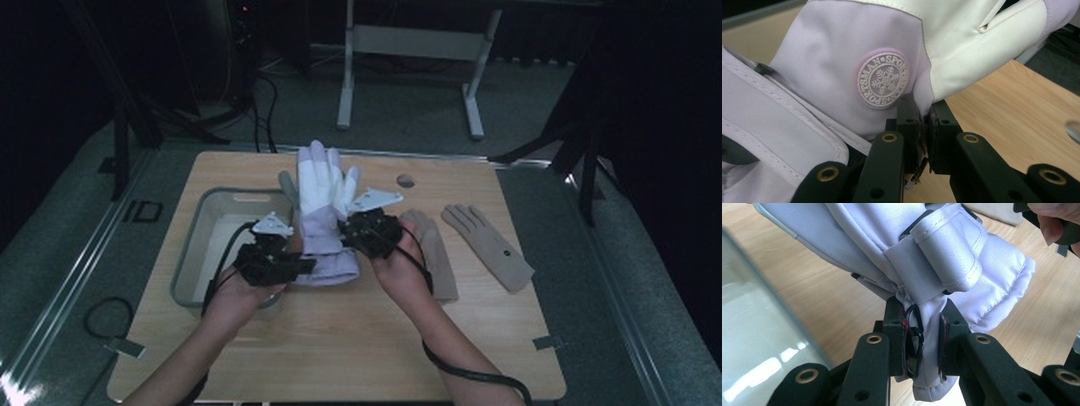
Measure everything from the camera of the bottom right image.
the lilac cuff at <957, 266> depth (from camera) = 7.2 centimeters.
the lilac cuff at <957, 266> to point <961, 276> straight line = 0.4 centimeters.
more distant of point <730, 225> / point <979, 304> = Point <730, 225>.
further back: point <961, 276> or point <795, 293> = Point <795, 293>.
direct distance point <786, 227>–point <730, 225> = 28.5 centimeters.
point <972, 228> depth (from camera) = 8.4 centimeters.
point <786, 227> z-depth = 8.4 centimeters.
